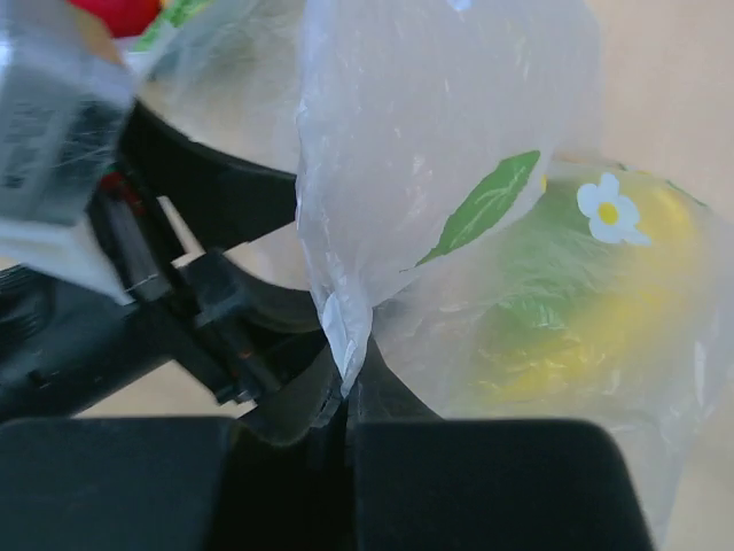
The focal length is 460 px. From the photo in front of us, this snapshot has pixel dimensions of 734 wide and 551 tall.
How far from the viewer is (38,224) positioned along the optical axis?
0.111 meters

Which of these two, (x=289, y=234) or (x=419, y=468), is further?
(x=289, y=234)

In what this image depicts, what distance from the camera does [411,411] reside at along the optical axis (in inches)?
3.20

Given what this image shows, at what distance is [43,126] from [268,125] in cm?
25.9

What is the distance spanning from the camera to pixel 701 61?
29.8 cm

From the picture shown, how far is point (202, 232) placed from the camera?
232mm

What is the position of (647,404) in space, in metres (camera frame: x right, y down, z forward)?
(0.173, 0.078, 0.279)

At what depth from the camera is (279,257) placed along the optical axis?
346mm

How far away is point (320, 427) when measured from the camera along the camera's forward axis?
0.233 ft

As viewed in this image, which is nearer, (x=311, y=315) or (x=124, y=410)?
(x=311, y=315)

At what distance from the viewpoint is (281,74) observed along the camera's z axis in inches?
13.44

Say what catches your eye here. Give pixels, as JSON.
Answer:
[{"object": "bag", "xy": [345, 316]}]

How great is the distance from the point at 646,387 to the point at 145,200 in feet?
0.965

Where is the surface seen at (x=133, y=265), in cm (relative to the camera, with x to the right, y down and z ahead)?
(-7.1, -0.4, 13.6)

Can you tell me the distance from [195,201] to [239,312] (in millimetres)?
114

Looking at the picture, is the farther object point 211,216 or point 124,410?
point 124,410

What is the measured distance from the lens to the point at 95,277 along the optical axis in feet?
0.423

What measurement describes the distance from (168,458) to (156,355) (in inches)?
5.58
